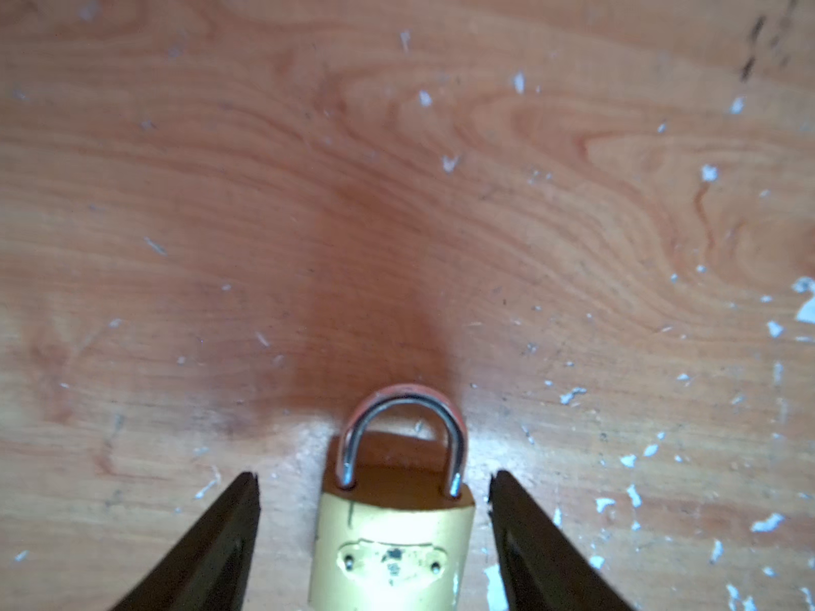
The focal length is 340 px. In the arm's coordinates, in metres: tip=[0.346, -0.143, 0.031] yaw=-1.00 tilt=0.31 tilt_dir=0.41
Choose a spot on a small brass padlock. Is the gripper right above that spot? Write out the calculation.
Small brass padlock: pixel (392, 546)
Where the gripper would land: (365, 447)
Gap right in the image ≈ 0.007 m
Gap up in the image ≈ -0.017 m
Image right, in the arm's axes = (cos(yaw), sin(yaw)) = (cos(-1.00), sin(-1.00)) = (0.540, -0.841)
Image up, in the arm's axes = (-sin(yaw), cos(yaw)) = (0.841, 0.540)
Move = gap right * image right + gap up * image up = 0.007 * (0.540, -0.841) + (-0.017) * (0.841, 0.540) = (-0.011, -0.015) m
New position = tip + move = (0.346, -0.143) + (-0.011, -0.015) = (0.335, -0.158) m
Distance to move = sqrt((-0.011)^2 + (-0.015)^2) = 0.019 m
Lined up (within 0.02 m)? 0.019 < 0.02, so yes
